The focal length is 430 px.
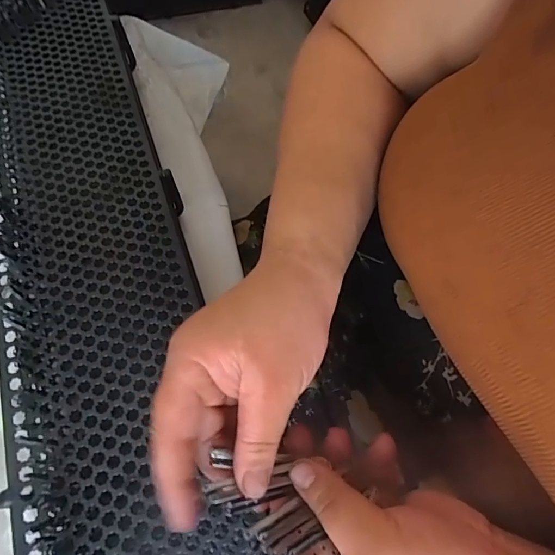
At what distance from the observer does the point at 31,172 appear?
36.3 centimetres

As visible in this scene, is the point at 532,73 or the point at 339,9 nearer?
the point at 532,73

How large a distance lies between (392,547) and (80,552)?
0.596ft

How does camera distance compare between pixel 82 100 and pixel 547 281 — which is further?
pixel 82 100

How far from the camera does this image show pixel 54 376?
28.8 cm

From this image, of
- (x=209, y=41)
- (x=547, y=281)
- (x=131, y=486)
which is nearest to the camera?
(x=547, y=281)

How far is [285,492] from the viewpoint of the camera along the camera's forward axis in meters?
0.220

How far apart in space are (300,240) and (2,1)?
1.441 ft

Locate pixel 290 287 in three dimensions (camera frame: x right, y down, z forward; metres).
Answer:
(0.007, 0.005, 0.223)

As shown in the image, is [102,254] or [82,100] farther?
[82,100]

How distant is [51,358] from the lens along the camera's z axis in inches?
11.55

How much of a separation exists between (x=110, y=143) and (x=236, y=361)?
0.266 m

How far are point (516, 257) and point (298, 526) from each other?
0.165 meters

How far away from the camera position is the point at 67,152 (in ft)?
1.221

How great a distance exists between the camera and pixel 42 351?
0.969 ft

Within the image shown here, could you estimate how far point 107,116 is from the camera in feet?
1.278

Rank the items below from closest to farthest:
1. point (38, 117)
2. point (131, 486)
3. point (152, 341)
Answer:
point (131, 486)
point (152, 341)
point (38, 117)

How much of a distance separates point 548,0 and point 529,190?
7.9 centimetres

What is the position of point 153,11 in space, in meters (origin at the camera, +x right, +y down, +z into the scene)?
(-0.420, -0.897, 1.452)

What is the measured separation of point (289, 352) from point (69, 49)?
0.405 meters

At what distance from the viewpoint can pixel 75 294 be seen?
31.5cm

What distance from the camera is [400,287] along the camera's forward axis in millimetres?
290

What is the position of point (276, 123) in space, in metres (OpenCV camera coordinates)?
(-0.004, -0.424, 1.183)
